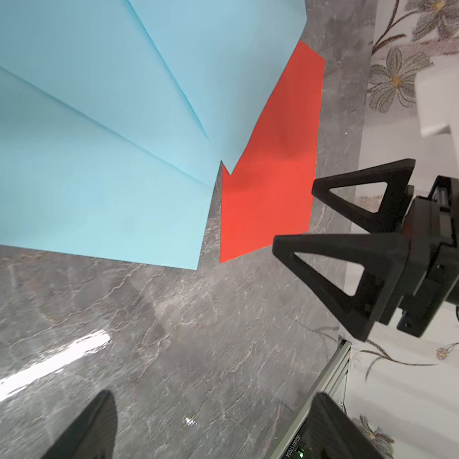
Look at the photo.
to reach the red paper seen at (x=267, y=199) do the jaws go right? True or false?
true
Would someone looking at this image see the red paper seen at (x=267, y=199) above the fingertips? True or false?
true
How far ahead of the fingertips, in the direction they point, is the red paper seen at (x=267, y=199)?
22.0 centimetres
